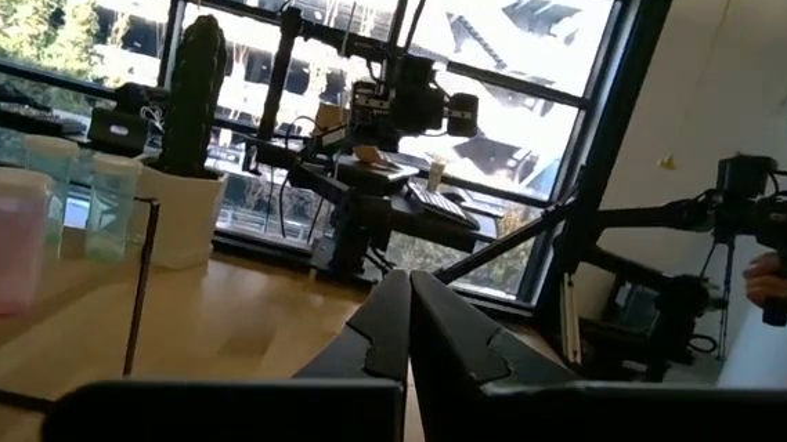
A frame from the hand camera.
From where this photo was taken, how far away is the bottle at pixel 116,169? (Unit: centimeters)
about 26.5 cm
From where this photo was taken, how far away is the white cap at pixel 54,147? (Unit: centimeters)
about 27.1 cm
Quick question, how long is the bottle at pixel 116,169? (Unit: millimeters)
about 64 mm
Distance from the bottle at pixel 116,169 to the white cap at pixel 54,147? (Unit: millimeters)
about 45 mm
